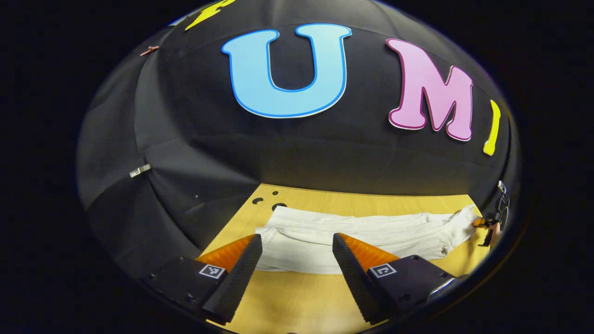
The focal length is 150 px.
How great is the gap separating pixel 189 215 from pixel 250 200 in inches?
13.82

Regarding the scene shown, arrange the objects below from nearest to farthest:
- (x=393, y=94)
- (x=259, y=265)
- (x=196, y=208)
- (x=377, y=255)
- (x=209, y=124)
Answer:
(x=377, y=255) → (x=393, y=94) → (x=259, y=265) → (x=209, y=124) → (x=196, y=208)

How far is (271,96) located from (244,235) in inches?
17.54

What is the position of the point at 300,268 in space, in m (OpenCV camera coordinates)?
(0.010, 0.269, 0.287)

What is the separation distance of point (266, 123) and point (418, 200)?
2.193 ft

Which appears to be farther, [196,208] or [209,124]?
[196,208]

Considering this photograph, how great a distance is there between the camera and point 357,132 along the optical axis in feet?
1.14

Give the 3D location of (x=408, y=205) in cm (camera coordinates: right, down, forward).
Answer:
(43.6, 15.6, 44.3)

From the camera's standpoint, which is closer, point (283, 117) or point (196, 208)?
point (283, 117)

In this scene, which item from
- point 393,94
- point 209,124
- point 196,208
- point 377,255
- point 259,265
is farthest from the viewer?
point 196,208

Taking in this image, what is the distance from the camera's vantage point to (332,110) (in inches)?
12.58

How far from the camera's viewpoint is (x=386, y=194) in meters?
0.50

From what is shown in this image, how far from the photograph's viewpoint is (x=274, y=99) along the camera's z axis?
1.056 feet

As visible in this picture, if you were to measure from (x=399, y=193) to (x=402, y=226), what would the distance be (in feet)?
0.57

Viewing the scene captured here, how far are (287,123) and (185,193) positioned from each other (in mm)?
562

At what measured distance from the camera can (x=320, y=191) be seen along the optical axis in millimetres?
585

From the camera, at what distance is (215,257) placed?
0.271 ft

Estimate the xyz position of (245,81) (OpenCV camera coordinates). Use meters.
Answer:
(-0.130, -0.258, 0.299)

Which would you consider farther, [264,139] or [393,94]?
[264,139]

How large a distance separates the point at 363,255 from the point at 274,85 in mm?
385

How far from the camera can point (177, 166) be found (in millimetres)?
480

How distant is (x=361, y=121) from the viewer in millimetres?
321

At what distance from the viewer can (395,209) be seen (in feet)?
1.44
